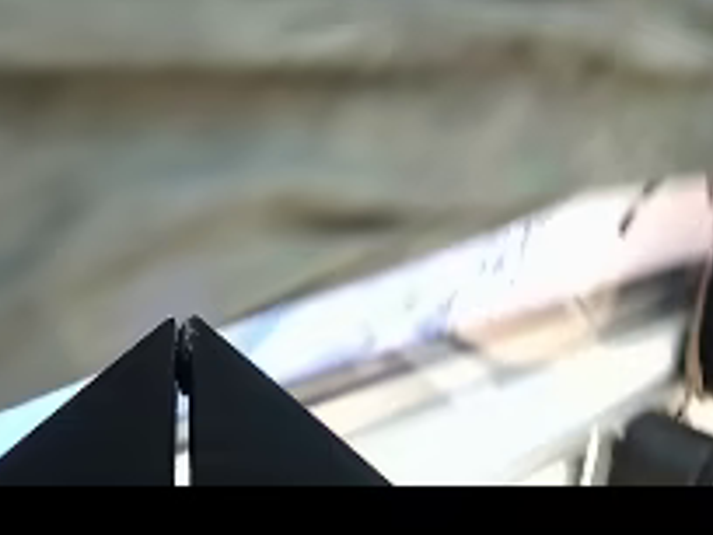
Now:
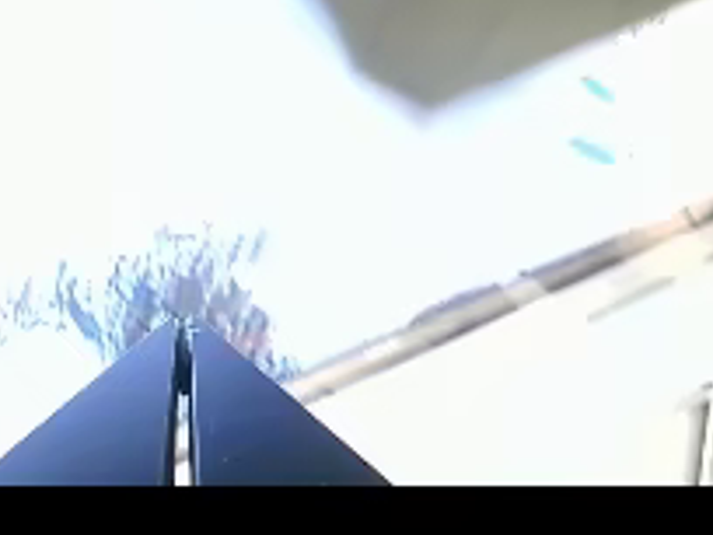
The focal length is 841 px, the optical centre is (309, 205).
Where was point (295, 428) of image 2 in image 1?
on the gripper
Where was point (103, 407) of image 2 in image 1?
on the gripper
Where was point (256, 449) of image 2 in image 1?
on the gripper
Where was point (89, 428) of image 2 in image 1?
on the gripper
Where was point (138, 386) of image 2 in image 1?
on the gripper
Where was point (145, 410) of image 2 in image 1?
on the gripper
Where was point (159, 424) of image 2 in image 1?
on the gripper
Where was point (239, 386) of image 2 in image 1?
on the gripper
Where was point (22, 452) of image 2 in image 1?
on the gripper
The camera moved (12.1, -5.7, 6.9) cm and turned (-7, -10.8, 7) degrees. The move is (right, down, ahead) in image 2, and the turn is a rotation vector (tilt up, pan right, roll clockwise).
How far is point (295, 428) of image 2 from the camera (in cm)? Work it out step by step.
Match in image 1: it moves with the camera, so can't triangulate
Depth by eye ≈ 11.4 cm
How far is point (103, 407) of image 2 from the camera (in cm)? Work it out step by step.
Match in image 1: it moves with the camera, so can't triangulate
Depth by eye ≈ 11.9 cm
